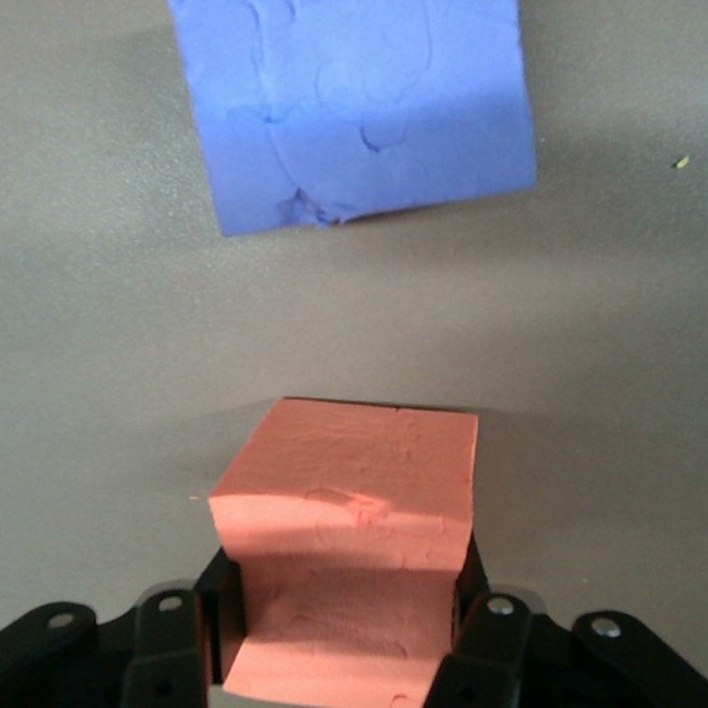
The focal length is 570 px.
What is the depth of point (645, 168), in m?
0.158
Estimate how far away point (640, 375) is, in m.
0.175
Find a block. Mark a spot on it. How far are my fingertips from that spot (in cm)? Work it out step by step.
Where the fingertips would meet: at (352, 576), depth ≈ 16.4 cm
Block: at (342, 109), depth ≈ 10.4 cm
Ahead = object depth − fingertip depth = 10.4 − 16.4 = -6.0 cm
Right of the fingertips ≈ 0.2 cm
Down from the fingertips ≈ -10.8 cm
Straight-line distance = √(ahead² + right² + down²) = √((-6.0)² + 0.2² + (-10.8)²) = 12.4 cm
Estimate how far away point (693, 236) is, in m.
0.162
